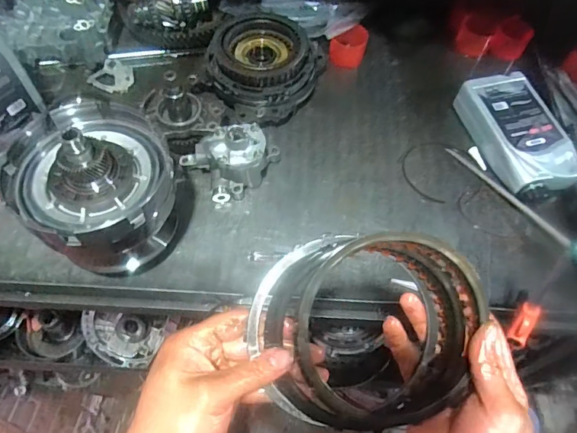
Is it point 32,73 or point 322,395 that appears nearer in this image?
point 322,395

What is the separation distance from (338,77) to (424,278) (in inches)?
22.49

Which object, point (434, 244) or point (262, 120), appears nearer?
point (434, 244)

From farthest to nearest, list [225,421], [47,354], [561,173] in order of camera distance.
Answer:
[47,354] → [561,173] → [225,421]

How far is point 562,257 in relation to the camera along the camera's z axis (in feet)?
2.150

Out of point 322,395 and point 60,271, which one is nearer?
point 322,395

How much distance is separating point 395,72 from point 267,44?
0.250m

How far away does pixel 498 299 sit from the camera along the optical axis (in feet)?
2.013

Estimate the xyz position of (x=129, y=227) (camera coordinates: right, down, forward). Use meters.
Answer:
(-0.170, 0.012, 0.493)

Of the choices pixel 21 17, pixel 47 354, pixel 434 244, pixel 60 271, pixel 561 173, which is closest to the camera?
pixel 434 244

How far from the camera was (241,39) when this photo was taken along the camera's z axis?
75.0 cm

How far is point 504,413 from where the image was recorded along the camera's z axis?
303mm

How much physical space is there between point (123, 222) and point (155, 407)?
0.235m

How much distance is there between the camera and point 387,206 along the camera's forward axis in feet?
2.236

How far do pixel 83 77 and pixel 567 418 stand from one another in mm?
1472

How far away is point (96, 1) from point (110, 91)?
0.151 meters

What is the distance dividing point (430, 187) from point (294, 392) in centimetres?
45.8

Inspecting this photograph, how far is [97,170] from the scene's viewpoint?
1.660ft

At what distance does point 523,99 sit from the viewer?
0.736 m

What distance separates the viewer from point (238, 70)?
70.0 cm

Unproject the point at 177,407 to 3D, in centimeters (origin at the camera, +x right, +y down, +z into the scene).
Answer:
(-7.1, 12.2, 29.4)

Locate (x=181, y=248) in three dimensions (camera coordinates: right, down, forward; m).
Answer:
(-0.149, 0.045, 0.636)

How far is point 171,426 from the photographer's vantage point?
292 mm
